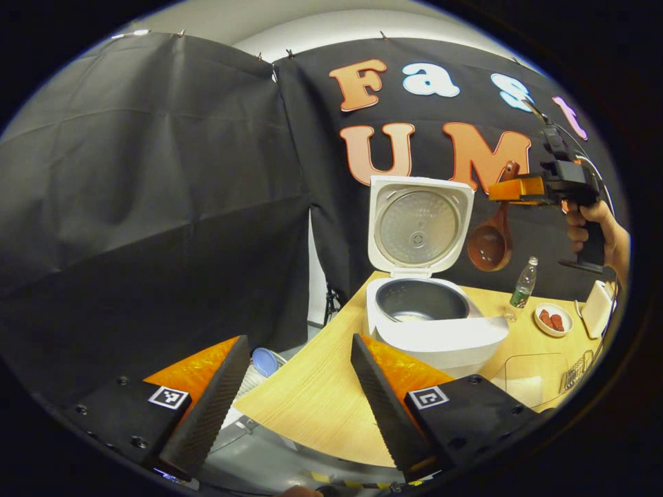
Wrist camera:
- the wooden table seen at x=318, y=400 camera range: 32.6 cm
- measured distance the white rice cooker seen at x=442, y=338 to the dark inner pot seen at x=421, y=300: 26.6 cm
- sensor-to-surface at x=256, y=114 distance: 73.8 cm
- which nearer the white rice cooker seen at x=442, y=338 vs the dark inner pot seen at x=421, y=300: The white rice cooker
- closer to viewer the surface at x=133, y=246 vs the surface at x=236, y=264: The surface at x=133, y=246
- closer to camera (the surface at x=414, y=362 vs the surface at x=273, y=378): The surface at x=414, y=362
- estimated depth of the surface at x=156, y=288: 42.5 cm
